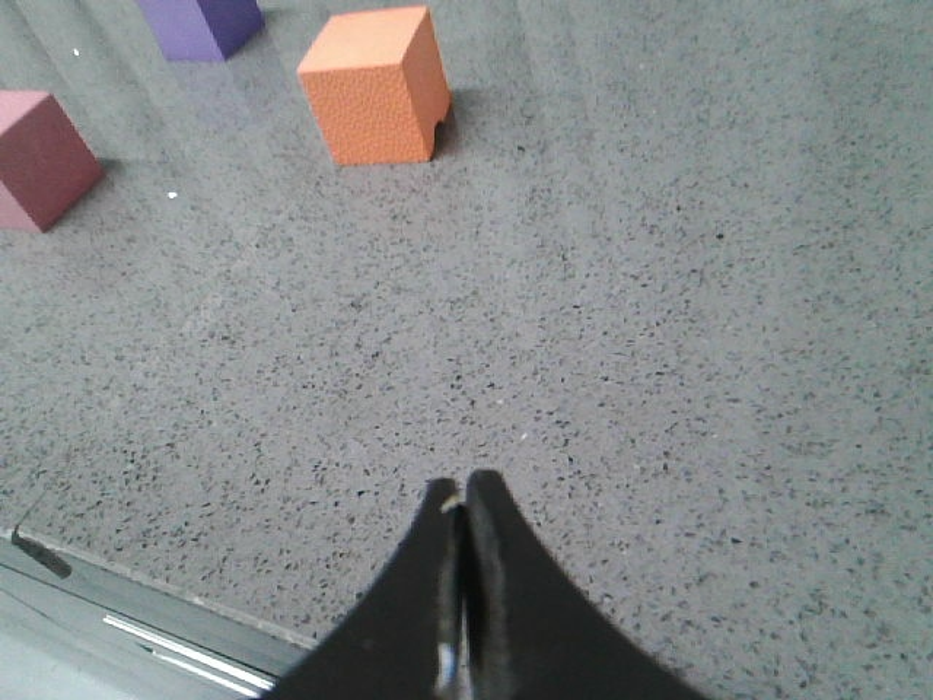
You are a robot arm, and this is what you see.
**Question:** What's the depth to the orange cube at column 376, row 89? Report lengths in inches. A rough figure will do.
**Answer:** 15 in

